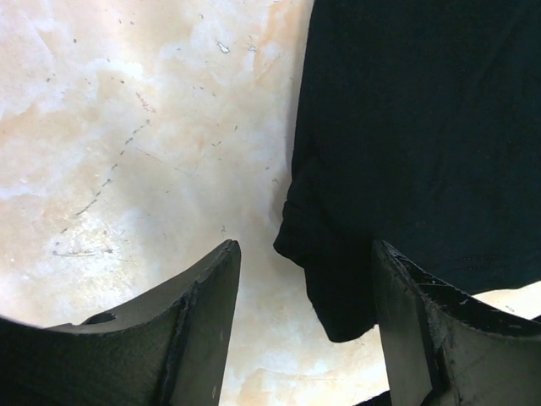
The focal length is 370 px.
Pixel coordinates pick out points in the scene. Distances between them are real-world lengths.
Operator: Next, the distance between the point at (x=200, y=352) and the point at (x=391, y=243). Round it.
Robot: 10cm
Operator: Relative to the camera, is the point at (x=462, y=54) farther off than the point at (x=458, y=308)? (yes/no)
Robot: Yes
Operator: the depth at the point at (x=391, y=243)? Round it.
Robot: 16cm
